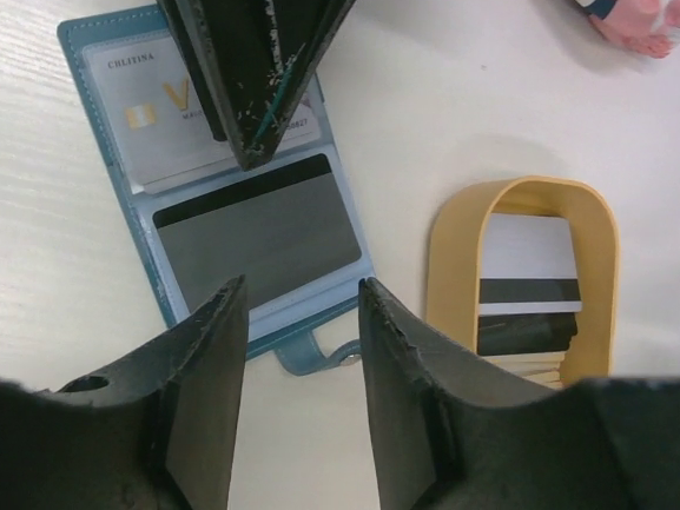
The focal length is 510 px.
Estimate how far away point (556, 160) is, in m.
0.314
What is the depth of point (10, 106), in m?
0.194
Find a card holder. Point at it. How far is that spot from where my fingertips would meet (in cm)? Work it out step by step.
Where the fingertips would meet: pixel (301, 286), depth ≈ 15.0 cm
Card holder: pixel (224, 222), depth ≈ 21.8 cm
Ahead = object depth − fingertip depth = 21.8 − 15.0 = 6.8 cm
Right of the fingertips ≈ -3.4 cm
Down from the fingertips ≈ -2.0 cm
Total distance = √(ahead² + right² + down²) = √(6.8² + (-3.4)² + (-2.0)²) = 7.9 cm
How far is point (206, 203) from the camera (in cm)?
21.5
